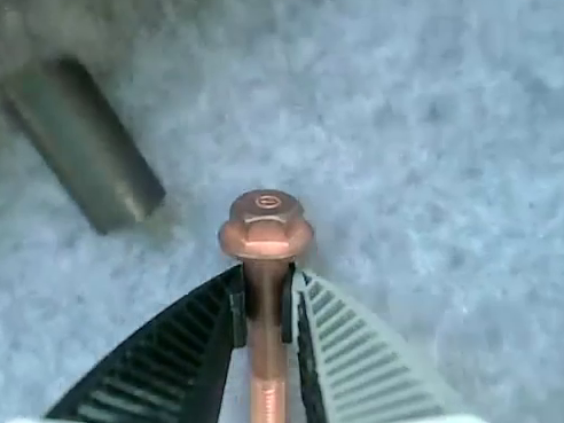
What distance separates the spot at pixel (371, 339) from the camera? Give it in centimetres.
9.7 cm

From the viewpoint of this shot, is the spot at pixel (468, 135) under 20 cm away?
Yes

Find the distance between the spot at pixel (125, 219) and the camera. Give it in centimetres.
10.7 cm

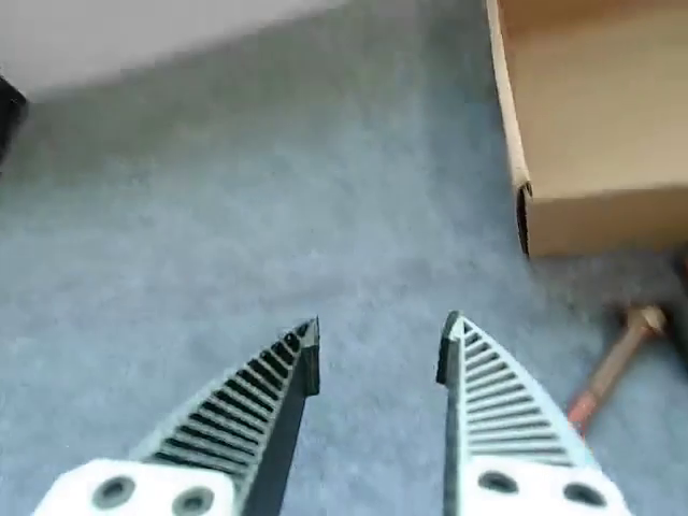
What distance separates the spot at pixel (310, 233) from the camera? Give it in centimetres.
28.2 cm

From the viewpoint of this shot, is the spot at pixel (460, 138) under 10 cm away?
No

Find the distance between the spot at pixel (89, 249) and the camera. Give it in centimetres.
34.2 cm

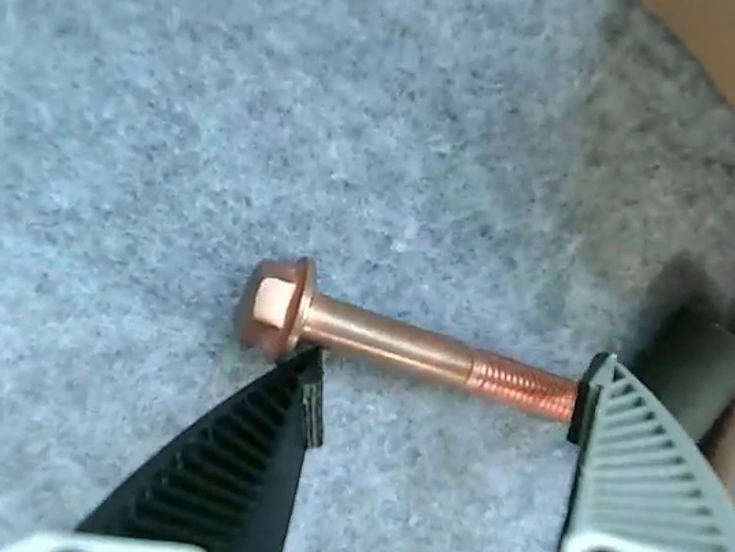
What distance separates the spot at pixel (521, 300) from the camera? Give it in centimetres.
12.7 cm

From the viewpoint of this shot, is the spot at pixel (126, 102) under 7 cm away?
No

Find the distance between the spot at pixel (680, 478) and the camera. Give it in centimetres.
8.8 cm

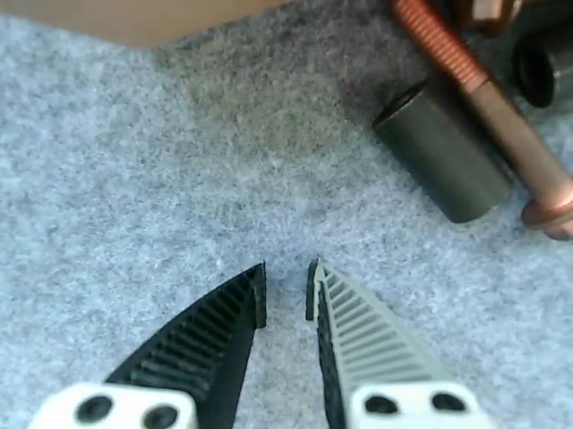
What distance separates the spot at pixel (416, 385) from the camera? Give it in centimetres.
7.4 cm

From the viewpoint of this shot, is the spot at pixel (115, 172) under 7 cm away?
No

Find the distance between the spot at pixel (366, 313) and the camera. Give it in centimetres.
9.8 cm

